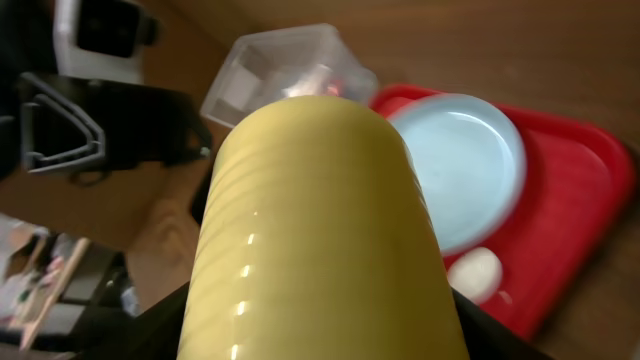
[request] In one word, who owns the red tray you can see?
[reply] Unknown
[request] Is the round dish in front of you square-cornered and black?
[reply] No, the dish is round and pale blue.
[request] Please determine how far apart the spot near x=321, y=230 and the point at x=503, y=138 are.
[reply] 0.311 m.
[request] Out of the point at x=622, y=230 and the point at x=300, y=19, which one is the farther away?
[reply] The point at x=300, y=19.
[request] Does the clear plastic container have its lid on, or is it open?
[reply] The clear plastic container looks open.
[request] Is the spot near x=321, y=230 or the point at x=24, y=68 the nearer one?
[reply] The spot near x=321, y=230.
